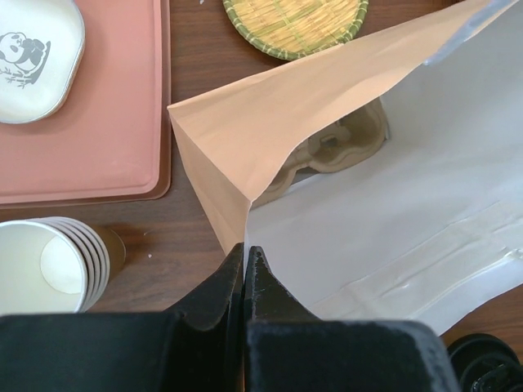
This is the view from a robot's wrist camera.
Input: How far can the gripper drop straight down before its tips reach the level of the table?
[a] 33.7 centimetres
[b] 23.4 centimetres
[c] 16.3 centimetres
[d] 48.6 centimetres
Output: b
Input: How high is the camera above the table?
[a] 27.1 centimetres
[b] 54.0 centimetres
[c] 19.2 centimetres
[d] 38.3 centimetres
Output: d
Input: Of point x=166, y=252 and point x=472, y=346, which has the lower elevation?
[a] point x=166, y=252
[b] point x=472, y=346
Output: a
